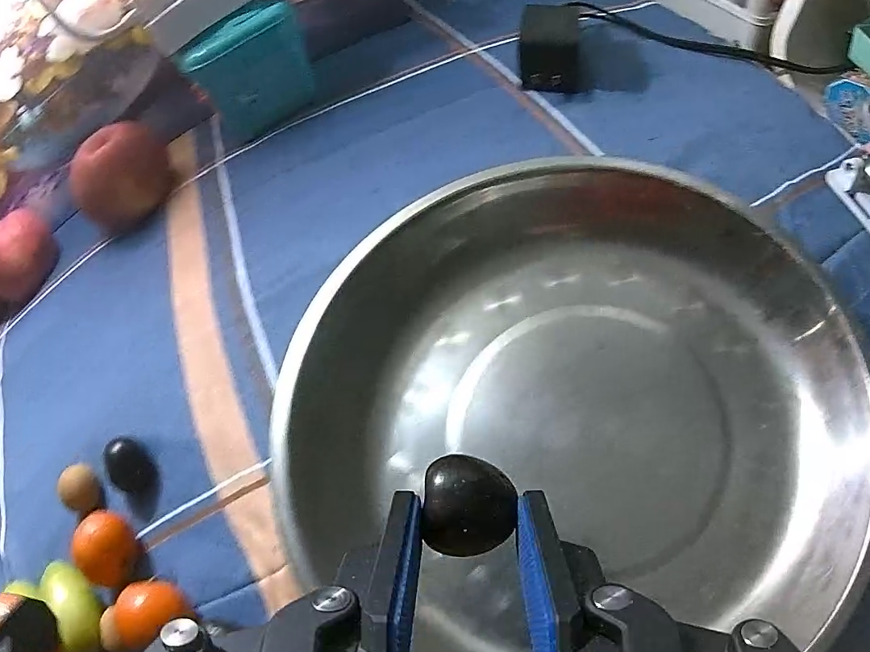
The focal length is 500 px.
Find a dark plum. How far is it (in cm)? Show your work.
Location: (469, 504)
Edge pixels: (468, 455), (468, 557)
Apparent size = 557 - 455 = 102 px
True size ≈ 2.5 cm
Depth = focal length × true size / apparent size = 500 × 2.5 / 102 = 12.3 cm
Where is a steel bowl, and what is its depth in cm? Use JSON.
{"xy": [747, 245], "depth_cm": 17.5}
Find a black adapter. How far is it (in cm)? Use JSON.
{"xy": [550, 46], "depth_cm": 24.1}
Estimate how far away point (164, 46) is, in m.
0.223
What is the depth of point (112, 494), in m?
0.205
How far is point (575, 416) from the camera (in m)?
0.191
